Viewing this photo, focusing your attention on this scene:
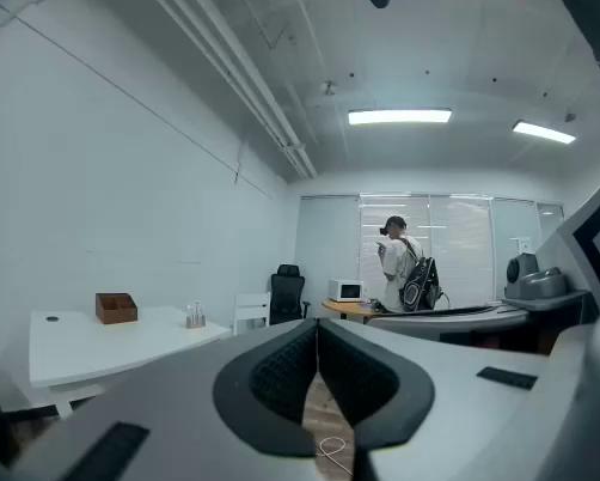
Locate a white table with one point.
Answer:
(90, 349)

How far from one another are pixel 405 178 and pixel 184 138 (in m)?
2.985

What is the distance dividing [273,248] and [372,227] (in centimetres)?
158.6

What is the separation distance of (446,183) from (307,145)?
249.5 cm

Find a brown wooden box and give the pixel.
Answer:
[115, 309]

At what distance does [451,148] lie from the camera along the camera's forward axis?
226.7 centimetres

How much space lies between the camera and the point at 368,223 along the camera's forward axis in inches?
105.37

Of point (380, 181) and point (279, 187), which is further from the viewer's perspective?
point (279, 187)

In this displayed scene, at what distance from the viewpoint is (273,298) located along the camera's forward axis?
2.613 m

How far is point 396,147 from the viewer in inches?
103.59

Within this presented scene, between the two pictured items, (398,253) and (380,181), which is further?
(380,181)

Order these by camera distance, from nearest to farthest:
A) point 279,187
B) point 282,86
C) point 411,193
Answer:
1. point 282,86
2. point 411,193
3. point 279,187

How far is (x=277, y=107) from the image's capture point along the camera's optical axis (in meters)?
1.625

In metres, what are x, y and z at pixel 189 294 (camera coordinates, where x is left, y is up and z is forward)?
(1.008, -0.500, 1.504)

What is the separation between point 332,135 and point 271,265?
2.567m

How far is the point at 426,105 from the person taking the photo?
1978 mm

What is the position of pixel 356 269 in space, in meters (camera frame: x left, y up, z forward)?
(-0.853, -0.451, 2.633)

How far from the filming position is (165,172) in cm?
122.3

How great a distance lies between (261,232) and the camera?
8.355ft
